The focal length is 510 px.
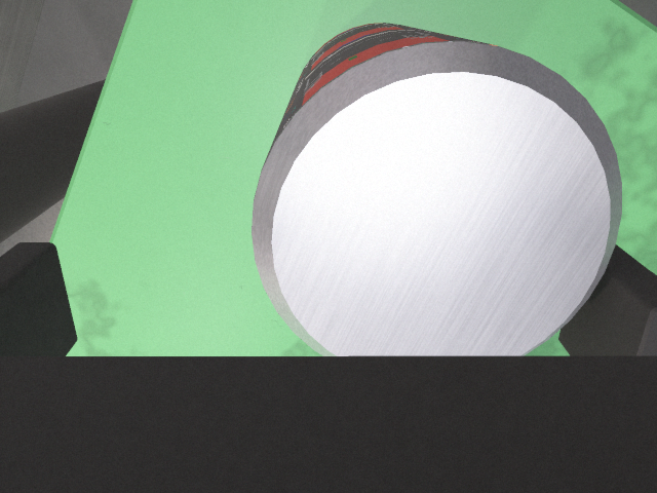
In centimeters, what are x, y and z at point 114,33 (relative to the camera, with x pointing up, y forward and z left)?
(32.0, 76.8, 32.1)

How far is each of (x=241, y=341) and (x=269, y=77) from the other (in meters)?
0.122

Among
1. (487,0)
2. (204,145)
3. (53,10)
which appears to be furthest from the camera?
(53,10)

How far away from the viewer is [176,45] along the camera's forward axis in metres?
0.188

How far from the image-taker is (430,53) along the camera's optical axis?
0.078 m

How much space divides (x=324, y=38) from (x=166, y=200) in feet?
0.300

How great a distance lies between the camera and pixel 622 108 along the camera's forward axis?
0.198 m

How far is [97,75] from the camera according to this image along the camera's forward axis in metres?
0.793

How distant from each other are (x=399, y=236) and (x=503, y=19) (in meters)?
0.136

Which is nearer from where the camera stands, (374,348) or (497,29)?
(374,348)

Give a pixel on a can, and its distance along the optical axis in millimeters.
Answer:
(433,198), 85 millimeters

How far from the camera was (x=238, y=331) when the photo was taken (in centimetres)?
24.1

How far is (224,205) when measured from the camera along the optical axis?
0.215 m

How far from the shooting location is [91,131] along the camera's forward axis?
0.662 feet

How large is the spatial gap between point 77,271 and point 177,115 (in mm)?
87

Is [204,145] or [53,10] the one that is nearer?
[204,145]

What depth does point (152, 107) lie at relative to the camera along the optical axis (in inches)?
7.79

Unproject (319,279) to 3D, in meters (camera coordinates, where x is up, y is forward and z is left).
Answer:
(-0.006, 0.091, 0.002)
